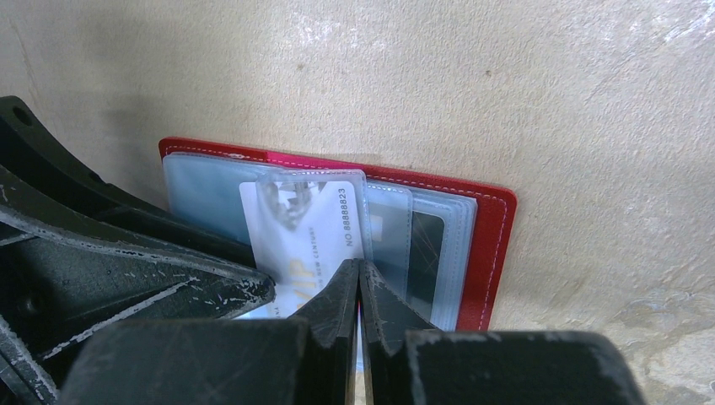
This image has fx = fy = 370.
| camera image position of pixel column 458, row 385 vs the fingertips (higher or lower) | lower |
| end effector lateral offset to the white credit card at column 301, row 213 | 2.4 cm left |
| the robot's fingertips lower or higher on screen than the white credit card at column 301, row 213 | lower |
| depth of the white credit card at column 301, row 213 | 15.2 cm |
